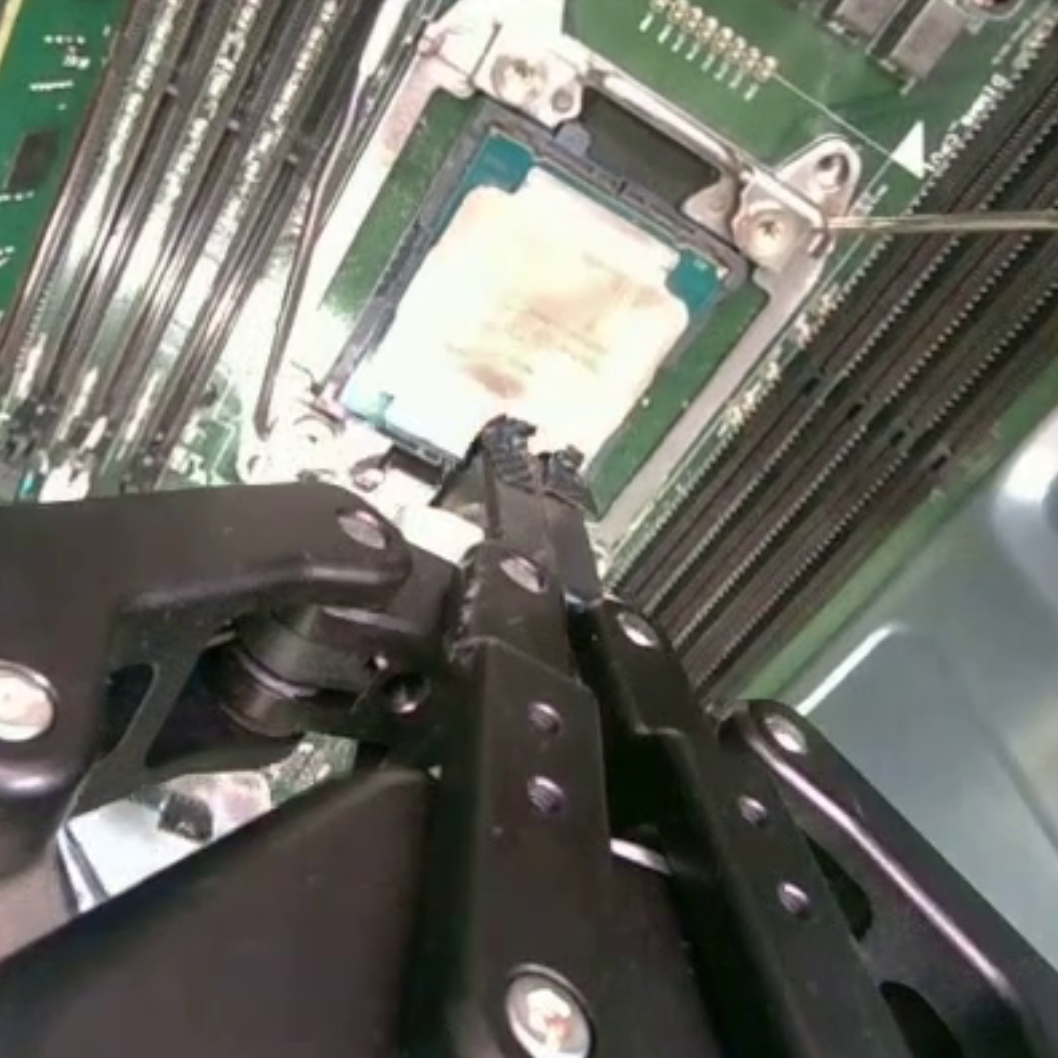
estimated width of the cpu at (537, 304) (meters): 0.043
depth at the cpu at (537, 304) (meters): 0.173
